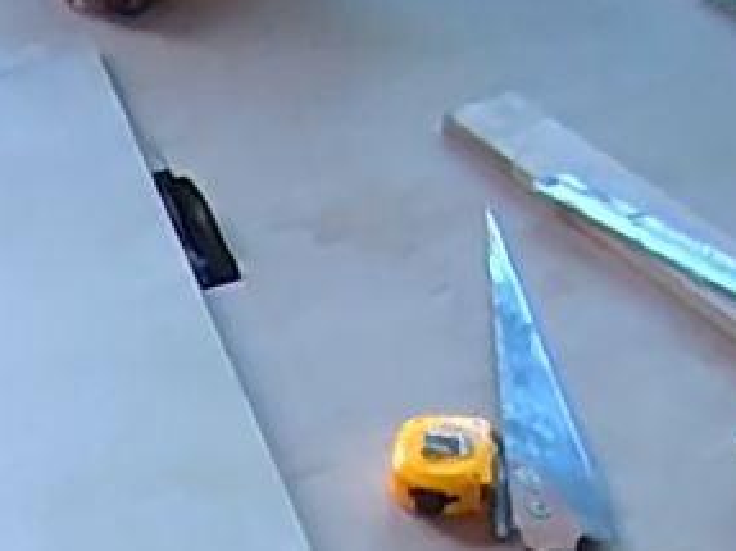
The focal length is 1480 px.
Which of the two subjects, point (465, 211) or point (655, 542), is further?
point (465, 211)

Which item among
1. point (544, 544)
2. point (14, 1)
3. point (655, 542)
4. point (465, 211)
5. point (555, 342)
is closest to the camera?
point (544, 544)

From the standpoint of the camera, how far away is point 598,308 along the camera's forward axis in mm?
1135

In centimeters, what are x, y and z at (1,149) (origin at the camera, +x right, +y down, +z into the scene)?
(-30.9, -10.6, 128.1)

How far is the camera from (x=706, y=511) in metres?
0.998

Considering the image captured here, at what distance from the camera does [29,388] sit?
1027mm

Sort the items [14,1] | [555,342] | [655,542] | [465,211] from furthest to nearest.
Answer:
[14,1] > [465,211] > [555,342] > [655,542]

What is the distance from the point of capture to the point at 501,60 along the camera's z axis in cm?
152.7

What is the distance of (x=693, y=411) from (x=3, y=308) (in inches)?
19.86

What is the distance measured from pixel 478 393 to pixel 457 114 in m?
0.425

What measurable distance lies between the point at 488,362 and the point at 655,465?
141 mm

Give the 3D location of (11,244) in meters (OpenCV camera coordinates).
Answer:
(-0.274, -0.024, 1.165)

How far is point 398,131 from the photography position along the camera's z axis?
4.485ft

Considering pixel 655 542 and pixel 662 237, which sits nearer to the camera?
pixel 655 542

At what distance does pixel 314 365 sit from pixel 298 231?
16.8cm

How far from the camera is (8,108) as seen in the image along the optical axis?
1.342 metres

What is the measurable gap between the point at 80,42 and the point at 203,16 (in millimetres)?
144

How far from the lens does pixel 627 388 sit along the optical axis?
3.516 ft

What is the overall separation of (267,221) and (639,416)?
35.4cm

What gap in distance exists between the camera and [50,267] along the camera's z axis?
1.149 m

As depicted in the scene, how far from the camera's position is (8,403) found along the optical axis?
1.013m

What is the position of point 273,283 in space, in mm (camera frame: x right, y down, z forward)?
(-73, 6, 1155)

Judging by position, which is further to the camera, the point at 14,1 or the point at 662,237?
the point at 14,1
